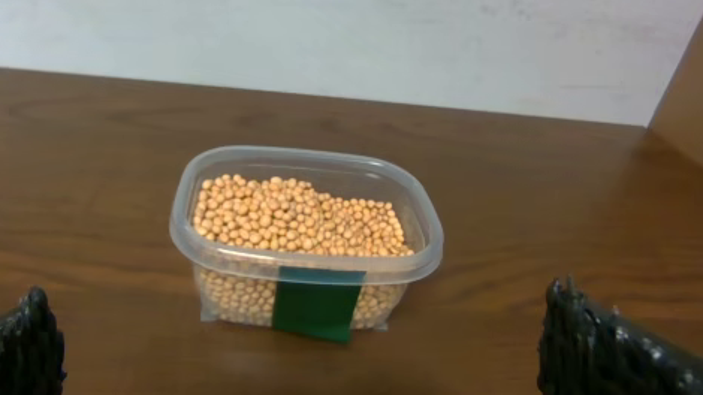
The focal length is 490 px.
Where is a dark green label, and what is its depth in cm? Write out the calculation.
Pixel: (314, 305)
Endpoints: (276, 294), (354, 307)
Size in pixels = sqrt((354 - 276)**2 + (307 - 294)**2) = 79 px
Physical size ~ 4.5 cm
Distance from the camera = focal length * physical size / size in pixels = 490 * 4.5 / 79 = 27.9 cm
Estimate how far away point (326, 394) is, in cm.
26.6
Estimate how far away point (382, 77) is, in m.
0.619
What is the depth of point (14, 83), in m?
0.561
